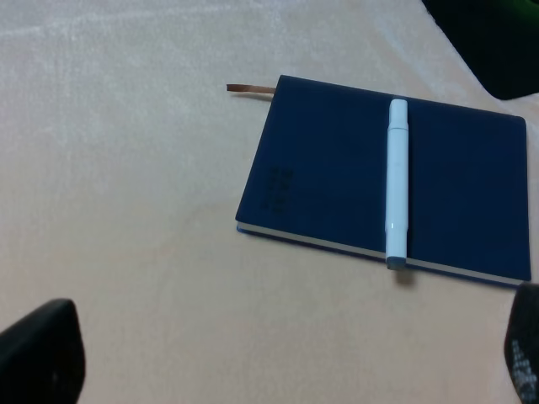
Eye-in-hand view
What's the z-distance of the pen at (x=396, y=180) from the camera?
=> 15 in.
